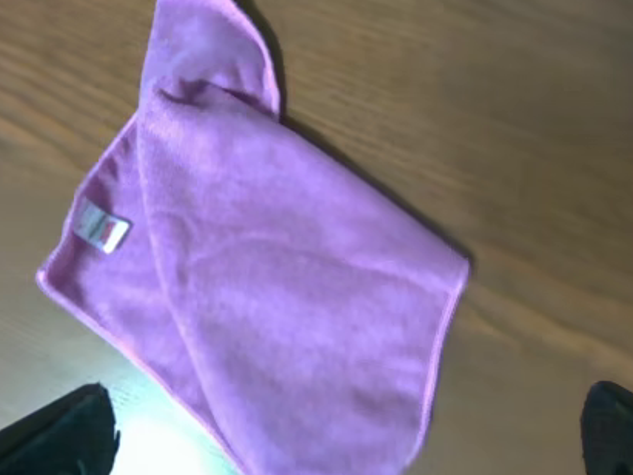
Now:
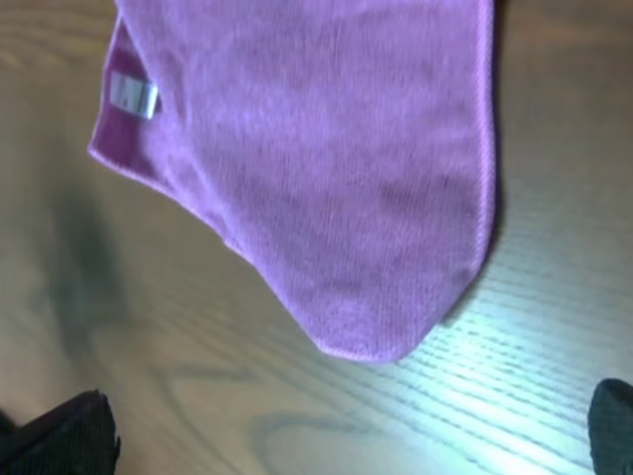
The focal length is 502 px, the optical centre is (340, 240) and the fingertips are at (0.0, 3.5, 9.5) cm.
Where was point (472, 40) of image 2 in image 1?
[438, 314]
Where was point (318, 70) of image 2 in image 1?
[330, 293]
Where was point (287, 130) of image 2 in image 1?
[286, 326]
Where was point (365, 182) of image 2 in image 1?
[340, 384]
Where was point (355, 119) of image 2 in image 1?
[345, 335]
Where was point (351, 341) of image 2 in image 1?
out of view
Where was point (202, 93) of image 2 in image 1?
[213, 270]
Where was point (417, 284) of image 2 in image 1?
[377, 473]
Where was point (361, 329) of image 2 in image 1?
out of view
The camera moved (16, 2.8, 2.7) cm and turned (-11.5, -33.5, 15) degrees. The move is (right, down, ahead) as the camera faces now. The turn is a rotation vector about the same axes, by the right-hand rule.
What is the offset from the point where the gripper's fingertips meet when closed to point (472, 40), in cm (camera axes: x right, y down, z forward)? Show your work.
Match in image 1: (438, 314)
Lens distortion: small
Corrected for the turn = (438, 314) rotated by (11.5, 33.5, -15) degrees = (839, 131)
Shift in x = 839 - 472 = 367 px
Pixels from centre = 839 - 340 = 499 px
Depth = (focal length · move right - pixels from centre · move ahead) / shift = (502 · 16 - 499 · 2.7) / 367 = (8032 - 1347.3) / 367 = 6684.7 / 367 = 18.2 cm
Right of the camera = (x - centre x) · depth / focal length = (472 - 340) · 18.2 / 502 = 4.8 cm
Down from the camera = (y - centre y) · depth / focal length = (40 - 240) · 18.2 / 502 = -7.3 cm
From the fingertips = (right, down, depth) - fingertips = (4.8, -7.3, 18.2) - (0.0, 3.5, 9.5) = (4.8, -10.8, 8.7) cm
Between the fingers? no
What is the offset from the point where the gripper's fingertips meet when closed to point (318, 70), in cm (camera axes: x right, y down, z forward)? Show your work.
Match in image 1: (330, 293)
Lens distortion: small
Corrected for the turn = (330, 293) rotated by (11.5, 33.5, -15) degrees = (658, 147)
Shift in x = 658 - 318 = 340 px
Pixels from centre = 658 - 340 = 318 px
Depth = (focal length · move right - pixels from centre · move ahead) / shift = (502 · 16 - 318 · 2.7) / 340 = (8032 - 858.6) / 340 = 7173.4 / 340 = 21.1 cm
Right of the camera = (x - centre x) · depth / focal length = (318 - 340) · 21.1 / 502 = -0.9 cm
Down from the camera = (y - centre y) · depth / focal length = (70 - 240) · 21.1 / 502 = -7.1 cm
From the fingertips = (right, down, depth) - fingertips = (-0.9, -7.1, 21.1) - (0.0, 3.5, 9.5) = (-0.9, -10.6, 11.6) cm
Between the fingers? no
